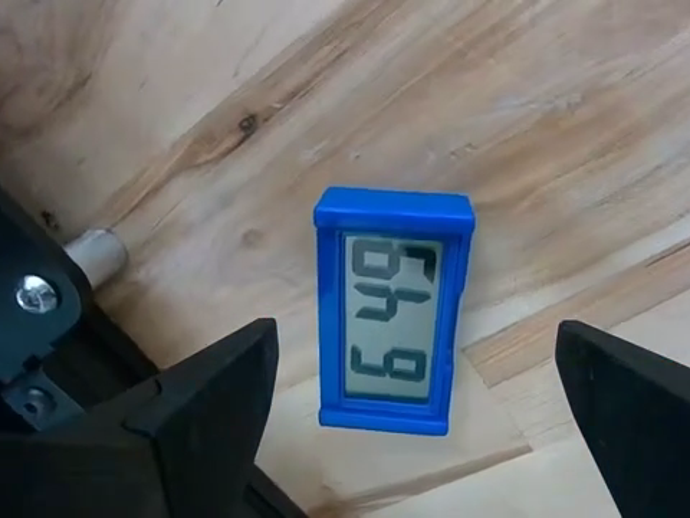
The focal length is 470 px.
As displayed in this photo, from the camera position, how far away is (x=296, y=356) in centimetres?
13.6

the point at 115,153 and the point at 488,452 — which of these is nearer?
the point at 115,153

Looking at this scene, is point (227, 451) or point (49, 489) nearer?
point (49, 489)

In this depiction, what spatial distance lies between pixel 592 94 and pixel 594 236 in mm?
34

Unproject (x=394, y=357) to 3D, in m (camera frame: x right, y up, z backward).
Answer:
(0.013, -0.025, -0.117)

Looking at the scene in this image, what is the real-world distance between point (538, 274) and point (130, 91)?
0.353ft

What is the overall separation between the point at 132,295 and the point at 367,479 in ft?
0.314

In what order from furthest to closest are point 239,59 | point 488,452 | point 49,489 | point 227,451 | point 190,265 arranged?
point 488,452
point 190,265
point 239,59
point 227,451
point 49,489

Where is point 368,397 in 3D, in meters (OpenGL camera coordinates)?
(0.006, -0.037, -0.123)

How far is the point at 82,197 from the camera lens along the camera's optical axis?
12.0 centimetres

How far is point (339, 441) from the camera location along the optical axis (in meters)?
0.149

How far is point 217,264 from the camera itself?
0.125m

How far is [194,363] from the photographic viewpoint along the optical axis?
3.20 inches

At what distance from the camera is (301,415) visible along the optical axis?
0.146 metres

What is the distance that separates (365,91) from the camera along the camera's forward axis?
103mm

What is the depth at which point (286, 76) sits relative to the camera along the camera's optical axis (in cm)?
10.3

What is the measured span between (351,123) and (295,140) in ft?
0.045

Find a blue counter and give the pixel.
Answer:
(394, 311)
